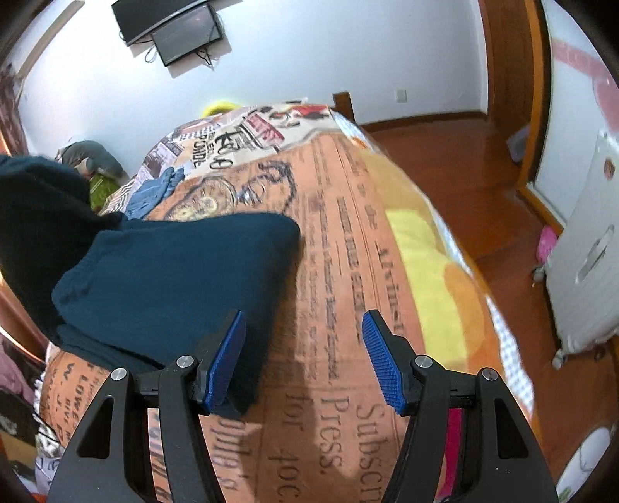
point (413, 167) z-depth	1.160 m
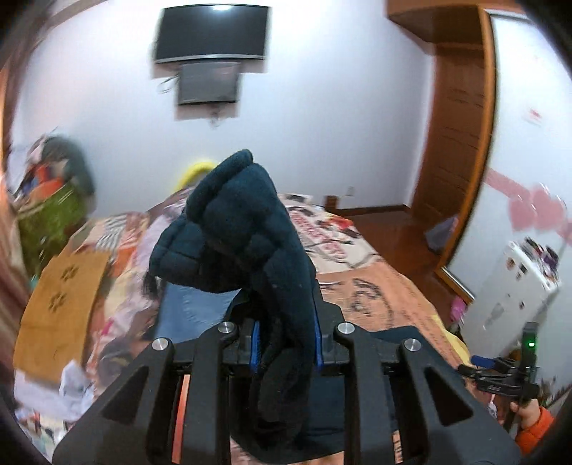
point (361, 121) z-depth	1.632 m
